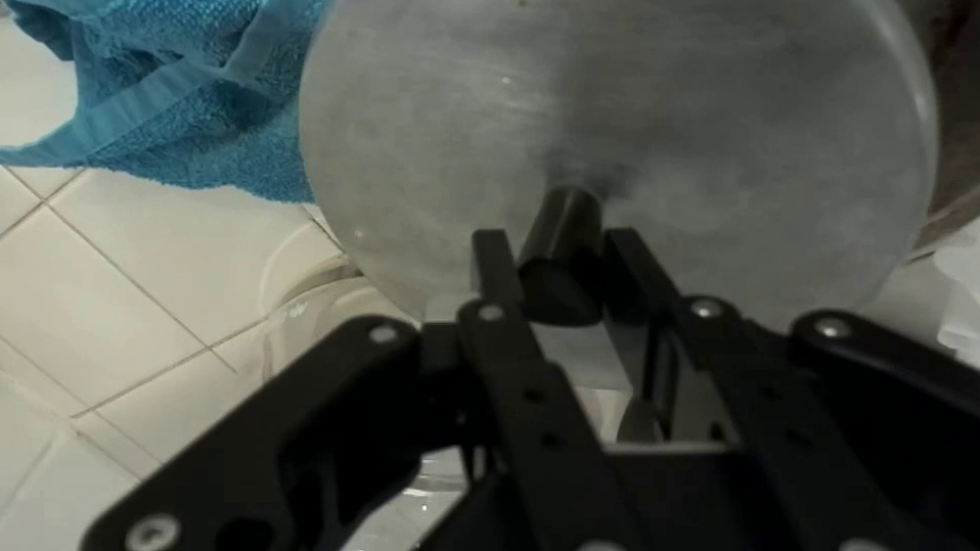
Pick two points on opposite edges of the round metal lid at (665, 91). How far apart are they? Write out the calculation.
Actual span: about 13.8 cm
Edge pixels: (301, 86), (936, 95)
Span in pixels = sqrt((936 - 301)^2 + (95 - 86)^2) = 635 px
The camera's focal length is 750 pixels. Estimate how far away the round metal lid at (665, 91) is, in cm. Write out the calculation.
Distance = focal length * actual span / span in pixels = 750 * 13.8 / 635 = 16.3 cm
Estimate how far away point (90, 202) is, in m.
0.360
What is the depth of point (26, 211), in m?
0.371
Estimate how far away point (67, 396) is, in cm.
45.2
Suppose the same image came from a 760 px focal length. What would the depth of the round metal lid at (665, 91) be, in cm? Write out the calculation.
Distance = focal length * actual span / span in pixels = 760 * 13.8 / 635 = 16.5 cm
